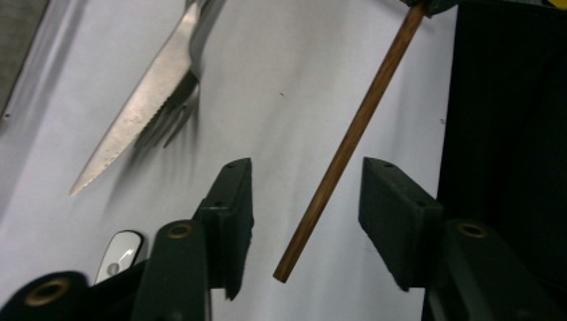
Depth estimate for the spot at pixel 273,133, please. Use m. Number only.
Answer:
0.173
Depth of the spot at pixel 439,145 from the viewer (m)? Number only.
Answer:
0.169
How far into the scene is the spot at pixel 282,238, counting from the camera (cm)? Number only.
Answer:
16.0
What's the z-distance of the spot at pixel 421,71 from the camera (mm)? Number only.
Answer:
179
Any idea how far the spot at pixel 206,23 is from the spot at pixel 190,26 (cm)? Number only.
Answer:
1.8
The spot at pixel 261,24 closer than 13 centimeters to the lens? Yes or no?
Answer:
No
